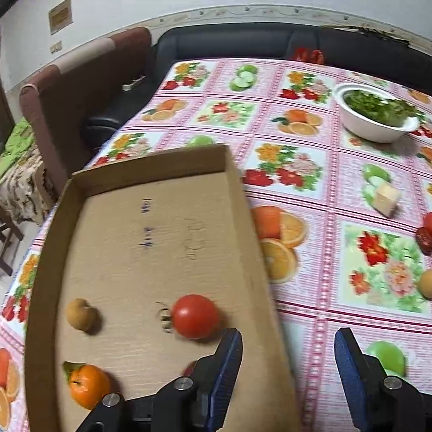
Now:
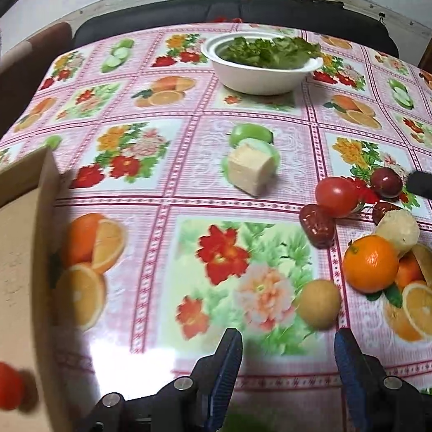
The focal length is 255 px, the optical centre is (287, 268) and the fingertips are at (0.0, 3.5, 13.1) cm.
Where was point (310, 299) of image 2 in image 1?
[428, 282]
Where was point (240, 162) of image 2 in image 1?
[385, 195]
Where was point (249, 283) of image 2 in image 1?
[390, 268]
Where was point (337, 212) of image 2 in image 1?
out of view
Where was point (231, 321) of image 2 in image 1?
[382, 288]
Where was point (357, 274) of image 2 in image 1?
out of view
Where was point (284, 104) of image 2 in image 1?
[391, 152]
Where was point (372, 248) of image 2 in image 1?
out of view
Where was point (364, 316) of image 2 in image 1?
out of view
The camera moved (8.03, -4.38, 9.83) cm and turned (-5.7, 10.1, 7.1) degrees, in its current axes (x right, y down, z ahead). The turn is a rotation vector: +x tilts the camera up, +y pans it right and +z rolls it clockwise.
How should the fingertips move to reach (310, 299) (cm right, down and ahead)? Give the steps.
Match in image 1: (428, 282)
Lens distortion: too large to triangulate
Depth ≈ 13.7 cm
Right of the camera = (x - centre x) * depth / focal length = (310 - 287) * 13.7 / 255 = 1.2 cm
Down from the camera = (y - centre y) * depth / focal length = (299 - 268) * 13.7 / 255 = 1.7 cm
Offset = (right, down, depth) - fingertips = (1.2, 1.7, 13.7) - (0.0, 3.5, 13.1) = (1.2, -1.8, 0.6) cm
Would closing now pinch that exact spot? maybe
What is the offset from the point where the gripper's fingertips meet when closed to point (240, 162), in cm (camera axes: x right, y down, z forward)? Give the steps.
Match in image 1: (385, 195)
Lens distortion: too large to triangulate
Depth ≈ 16.3 cm
Right of the camera ≈ -3.2 cm
Down from the camera ≈ -7.3 cm
Offset = (right, down, depth) - fingertips = (-3.2, -7.3, 16.3) - (0.0, 3.5, 13.1) = (-3.2, -10.8, 3.2) cm
Would closing now pinch that exact spot? no
